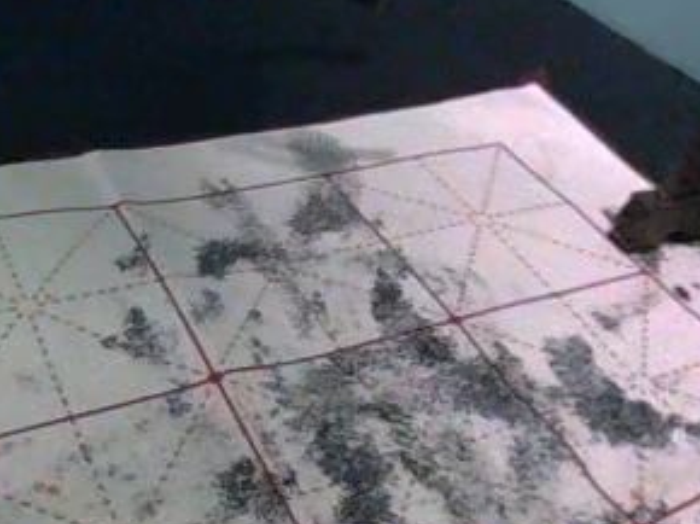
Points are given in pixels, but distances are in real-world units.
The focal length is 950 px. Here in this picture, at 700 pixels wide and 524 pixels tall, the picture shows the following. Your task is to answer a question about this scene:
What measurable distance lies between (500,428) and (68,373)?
14.4 centimetres

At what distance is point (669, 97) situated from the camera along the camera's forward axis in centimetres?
54.1

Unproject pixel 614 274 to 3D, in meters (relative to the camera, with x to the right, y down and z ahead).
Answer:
(0.107, 0.005, 0.403)

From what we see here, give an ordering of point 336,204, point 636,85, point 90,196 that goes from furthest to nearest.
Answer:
point 636,85, point 336,204, point 90,196

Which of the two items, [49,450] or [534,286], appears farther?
[534,286]

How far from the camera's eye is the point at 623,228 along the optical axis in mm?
415

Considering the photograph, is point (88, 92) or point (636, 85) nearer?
point (88, 92)

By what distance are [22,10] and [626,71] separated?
0.334 m

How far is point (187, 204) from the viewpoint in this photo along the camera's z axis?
15.12 inches

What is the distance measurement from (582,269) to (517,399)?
0.089 meters

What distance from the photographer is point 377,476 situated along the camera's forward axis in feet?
0.970

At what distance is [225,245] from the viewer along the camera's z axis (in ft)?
1.212

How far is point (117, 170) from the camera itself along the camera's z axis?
39.2cm

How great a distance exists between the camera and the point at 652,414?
341 mm

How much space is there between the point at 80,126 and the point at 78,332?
0.431 feet

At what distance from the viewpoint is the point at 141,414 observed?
294mm

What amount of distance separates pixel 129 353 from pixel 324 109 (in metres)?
0.195

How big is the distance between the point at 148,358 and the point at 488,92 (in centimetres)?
26.7

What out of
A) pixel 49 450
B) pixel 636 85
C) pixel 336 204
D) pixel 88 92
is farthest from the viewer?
pixel 636 85

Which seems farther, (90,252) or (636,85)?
(636,85)

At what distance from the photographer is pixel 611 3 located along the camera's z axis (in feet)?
1.988

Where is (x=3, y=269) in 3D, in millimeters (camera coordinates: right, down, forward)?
(-125, 3, 332)

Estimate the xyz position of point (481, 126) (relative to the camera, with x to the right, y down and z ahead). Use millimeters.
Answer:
(63, -66, 480)
